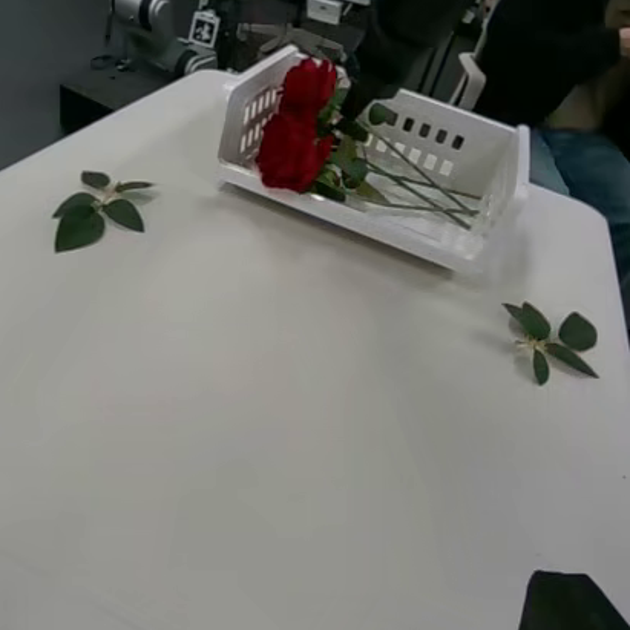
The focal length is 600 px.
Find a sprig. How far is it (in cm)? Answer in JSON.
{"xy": [82, 219], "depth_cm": 63.8}
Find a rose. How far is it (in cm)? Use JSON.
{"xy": [292, 150], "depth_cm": 68.8}
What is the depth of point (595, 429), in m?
0.560
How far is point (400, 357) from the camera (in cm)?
58.0
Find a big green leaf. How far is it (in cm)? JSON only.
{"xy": [123, 212], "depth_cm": 66.8}
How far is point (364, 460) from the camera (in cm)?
47.6
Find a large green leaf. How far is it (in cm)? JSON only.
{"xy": [575, 331], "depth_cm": 66.4}
